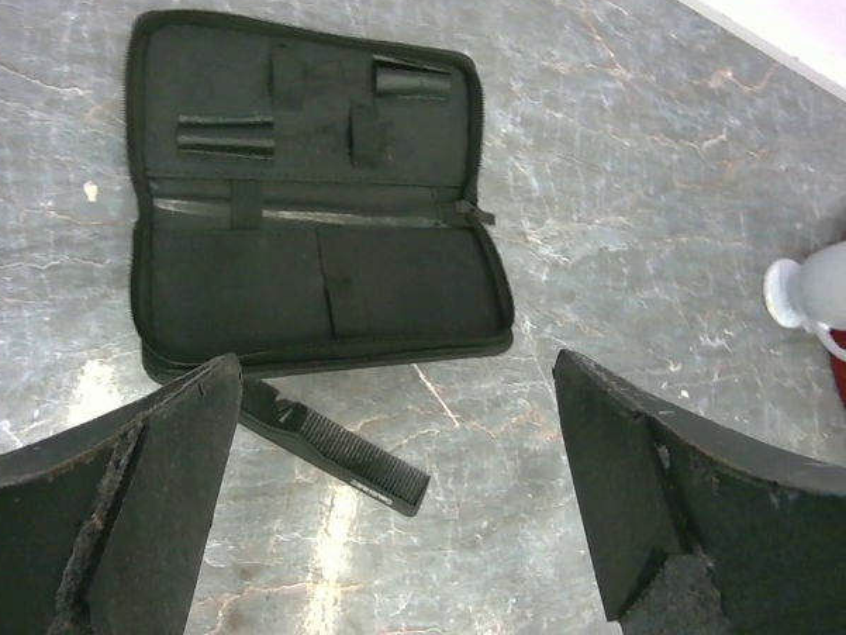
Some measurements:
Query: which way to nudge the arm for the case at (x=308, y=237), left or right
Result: Should be left.
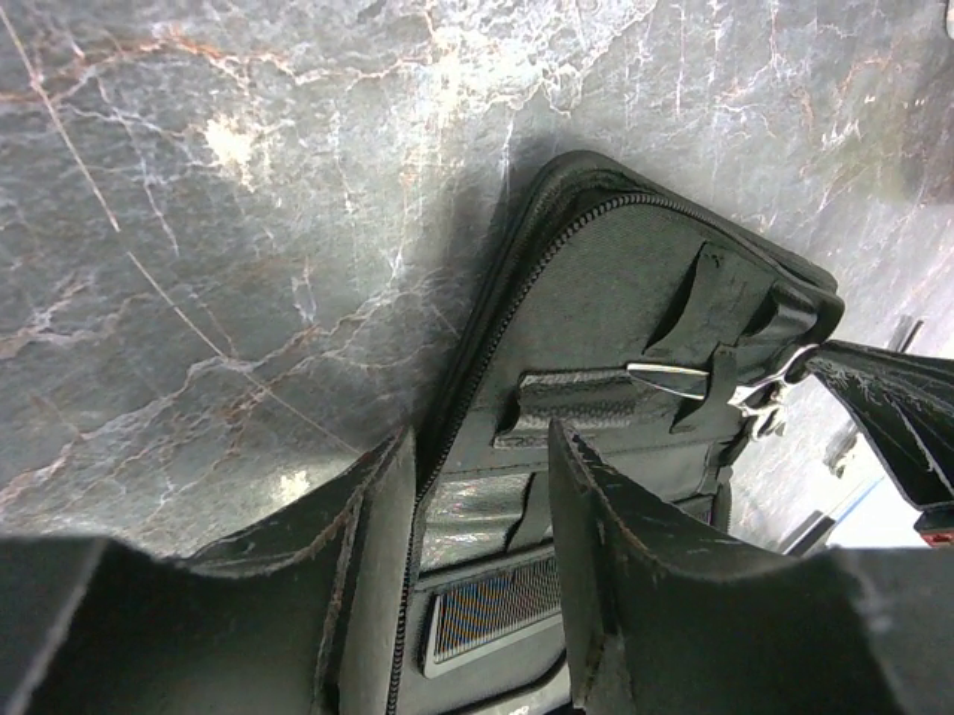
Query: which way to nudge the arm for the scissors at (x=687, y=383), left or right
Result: Should be right.
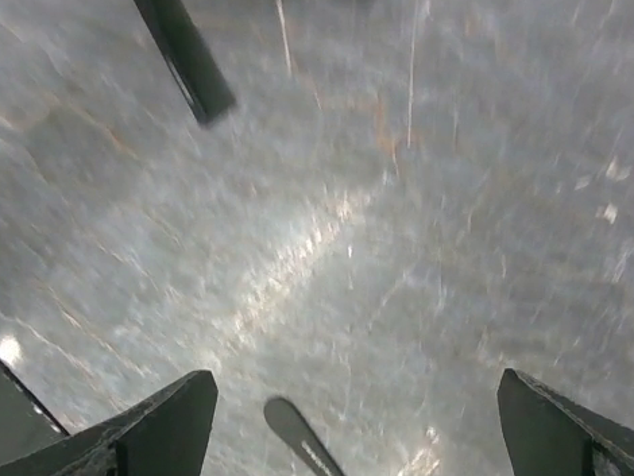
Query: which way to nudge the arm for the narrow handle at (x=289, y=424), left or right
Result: Should be left.
